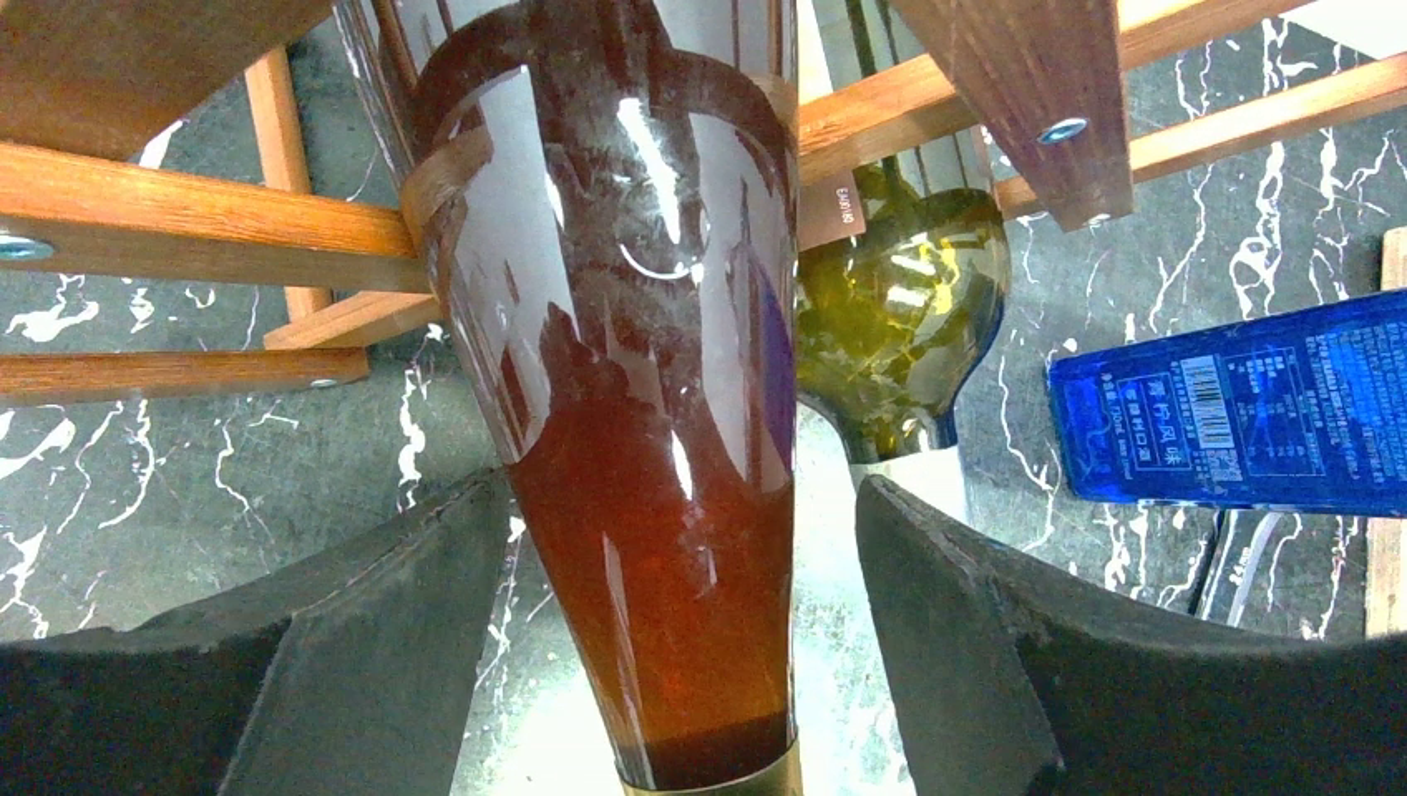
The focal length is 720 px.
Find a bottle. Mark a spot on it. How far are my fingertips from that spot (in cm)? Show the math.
Where the fingertips would meet: pixel (679, 490), depth ≈ 14.9 cm
Bottle: pixel (1243, 415), depth ≈ 21.8 cm
Forward = object depth - fingertip depth = 21.8 - 14.9 = 6.9 cm
Right of the fingertips ≈ 17.3 cm
Down from the fingertips ≈ -1.4 cm
Total distance = √(forward² + right² + down²) = √(6.9² + 17.3² + (-1.4)²) = 18.7 cm
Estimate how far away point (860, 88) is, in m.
0.125
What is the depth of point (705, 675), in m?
0.102
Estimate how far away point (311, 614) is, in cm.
7.7
